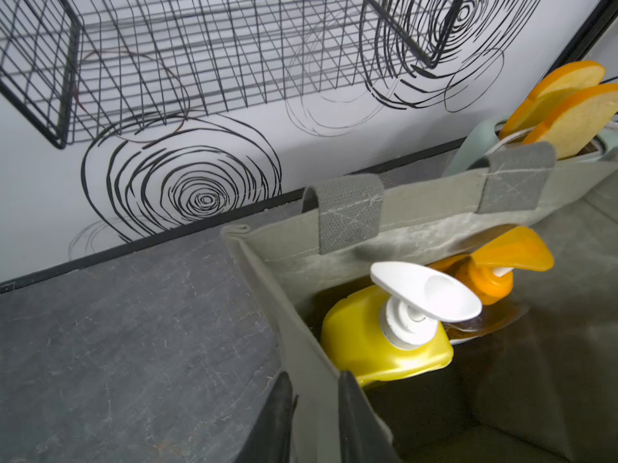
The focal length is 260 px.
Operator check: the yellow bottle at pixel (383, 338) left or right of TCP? right
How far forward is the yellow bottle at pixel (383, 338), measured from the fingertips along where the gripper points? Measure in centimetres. 7.0 centimetres
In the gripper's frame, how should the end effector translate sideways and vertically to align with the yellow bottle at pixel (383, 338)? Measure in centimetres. right by 4.8 centimetres and down by 5.7 centimetres
